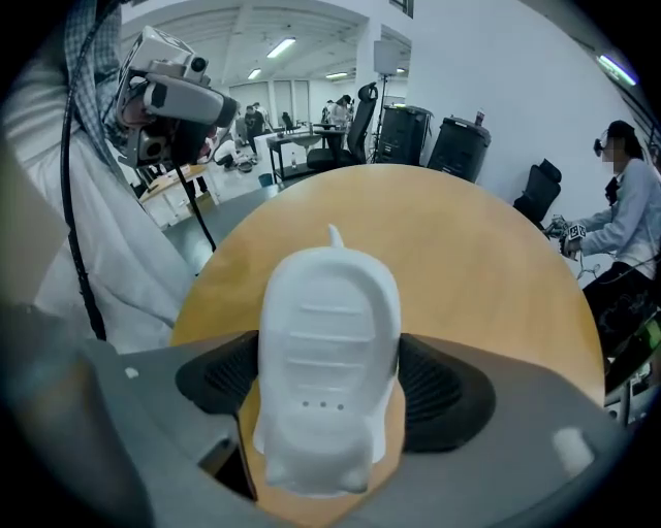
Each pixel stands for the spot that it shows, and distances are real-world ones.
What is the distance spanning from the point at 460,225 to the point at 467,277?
0.132 meters

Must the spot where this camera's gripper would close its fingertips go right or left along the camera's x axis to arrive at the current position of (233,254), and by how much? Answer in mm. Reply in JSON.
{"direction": "left", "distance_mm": 124}

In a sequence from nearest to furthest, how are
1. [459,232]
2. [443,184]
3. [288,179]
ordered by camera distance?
1. [459,232]
2. [443,184]
3. [288,179]

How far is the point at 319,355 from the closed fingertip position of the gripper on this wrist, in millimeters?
33

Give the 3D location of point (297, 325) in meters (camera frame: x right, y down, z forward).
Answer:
(-0.017, 0.034, 0.077)

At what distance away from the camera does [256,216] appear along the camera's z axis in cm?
23.7

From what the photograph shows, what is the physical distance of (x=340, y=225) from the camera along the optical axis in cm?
23.0

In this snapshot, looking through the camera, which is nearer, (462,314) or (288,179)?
(462,314)

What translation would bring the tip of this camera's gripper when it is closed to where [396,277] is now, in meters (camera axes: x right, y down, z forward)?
(0.085, -0.032, 0.069)

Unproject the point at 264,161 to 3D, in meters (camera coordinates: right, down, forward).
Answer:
(-0.955, -1.445, 1.939)

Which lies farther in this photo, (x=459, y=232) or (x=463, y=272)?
(x=459, y=232)

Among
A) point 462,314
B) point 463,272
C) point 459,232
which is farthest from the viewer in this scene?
point 459,232

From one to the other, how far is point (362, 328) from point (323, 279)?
3.3 centimetres

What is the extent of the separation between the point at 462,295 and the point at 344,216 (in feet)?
0.664

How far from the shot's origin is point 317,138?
131.4 cm

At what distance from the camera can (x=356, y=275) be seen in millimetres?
82

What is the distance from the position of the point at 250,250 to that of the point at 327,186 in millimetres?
199

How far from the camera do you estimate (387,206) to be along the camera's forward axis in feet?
0.870

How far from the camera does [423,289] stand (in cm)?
16.6

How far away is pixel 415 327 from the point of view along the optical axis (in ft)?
0.456

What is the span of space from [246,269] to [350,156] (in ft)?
4.622

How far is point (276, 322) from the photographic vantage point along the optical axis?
0.077 metres

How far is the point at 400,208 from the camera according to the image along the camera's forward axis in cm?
26.4

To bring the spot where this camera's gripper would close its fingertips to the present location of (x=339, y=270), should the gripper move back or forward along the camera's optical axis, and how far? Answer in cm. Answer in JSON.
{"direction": "back", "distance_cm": 2.3}

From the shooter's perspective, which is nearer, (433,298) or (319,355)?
(319,355)

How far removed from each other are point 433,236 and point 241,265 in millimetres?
285

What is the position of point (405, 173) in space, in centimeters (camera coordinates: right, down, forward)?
(20.4, -23.7, 36.8)
